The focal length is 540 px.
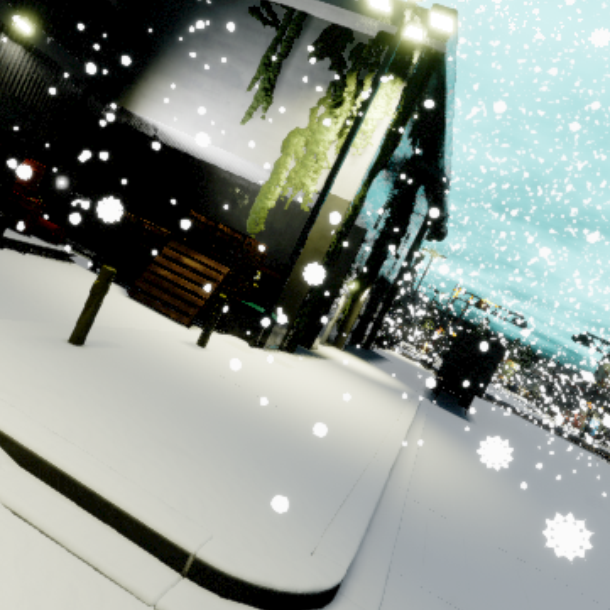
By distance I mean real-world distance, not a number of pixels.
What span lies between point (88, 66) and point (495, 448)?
378 inches

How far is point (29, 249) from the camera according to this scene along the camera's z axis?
1356 centimetres

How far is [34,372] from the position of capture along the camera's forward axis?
5900 mm

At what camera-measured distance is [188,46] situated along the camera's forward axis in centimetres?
1842

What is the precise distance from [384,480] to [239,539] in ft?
13.0

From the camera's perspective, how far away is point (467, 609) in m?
5.72

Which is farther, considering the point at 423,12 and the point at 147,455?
the point at 423,12

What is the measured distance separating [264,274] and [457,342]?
31.6ft

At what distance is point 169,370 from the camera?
8.50 metres

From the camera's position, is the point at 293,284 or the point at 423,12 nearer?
the point at 423,12

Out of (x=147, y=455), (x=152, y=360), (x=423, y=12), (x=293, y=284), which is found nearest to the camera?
(x=147, y=455)

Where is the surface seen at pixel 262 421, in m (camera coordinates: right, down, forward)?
(-0.63, 1.76, 8.10)

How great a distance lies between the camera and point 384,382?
21.1 meters

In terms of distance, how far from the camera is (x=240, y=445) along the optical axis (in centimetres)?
666

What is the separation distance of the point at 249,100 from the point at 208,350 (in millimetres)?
9827

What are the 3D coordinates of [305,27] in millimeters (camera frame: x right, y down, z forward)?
(19, -8790, 17436)

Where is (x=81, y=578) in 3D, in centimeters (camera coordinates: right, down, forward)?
(-148, 182, 356)

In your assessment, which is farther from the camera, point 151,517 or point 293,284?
point 293,284

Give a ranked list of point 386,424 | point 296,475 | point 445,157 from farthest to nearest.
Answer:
1. point 445,157
2. point 386,424
3. point 296,475

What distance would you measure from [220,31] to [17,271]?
11318 millimetres

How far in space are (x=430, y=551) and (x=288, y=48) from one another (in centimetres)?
1562

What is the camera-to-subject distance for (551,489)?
645 inches

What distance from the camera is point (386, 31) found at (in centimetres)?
1619
